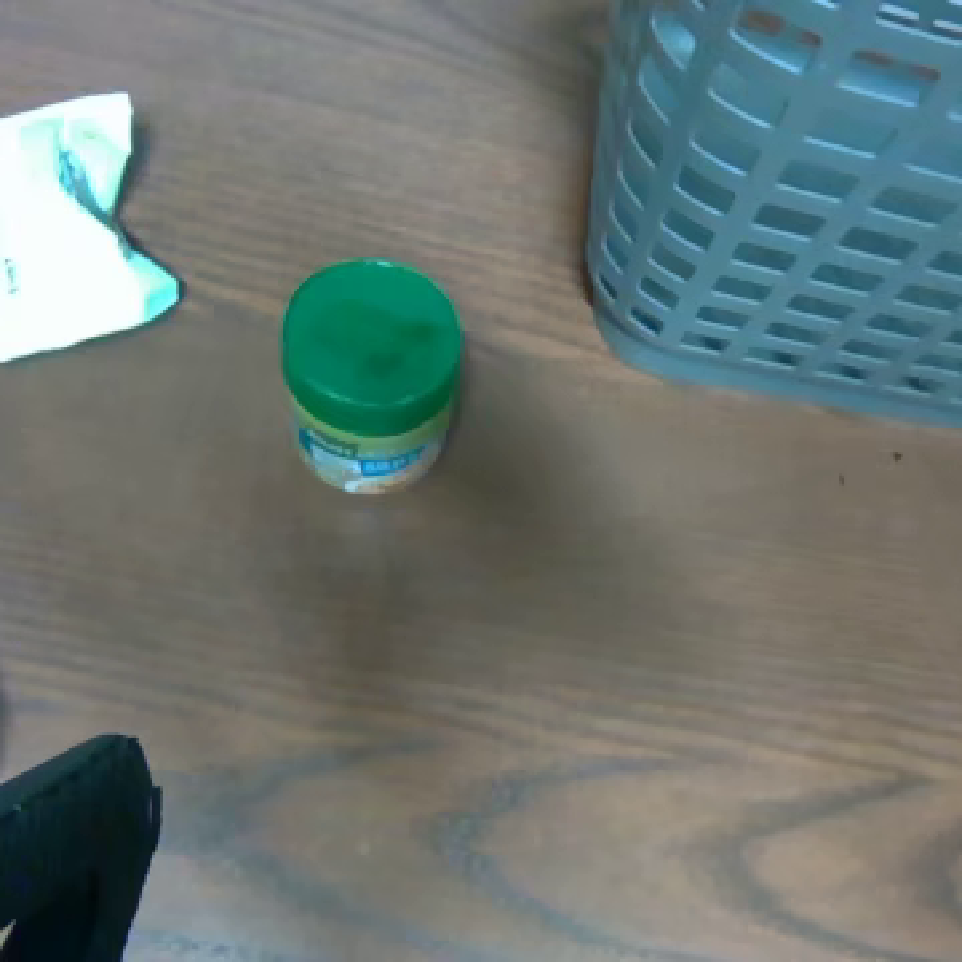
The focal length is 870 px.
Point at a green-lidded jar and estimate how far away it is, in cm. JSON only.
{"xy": [372, 338], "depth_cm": 32.0}
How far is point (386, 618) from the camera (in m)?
0.36
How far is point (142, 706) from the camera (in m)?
0.33
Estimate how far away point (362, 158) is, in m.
0.46
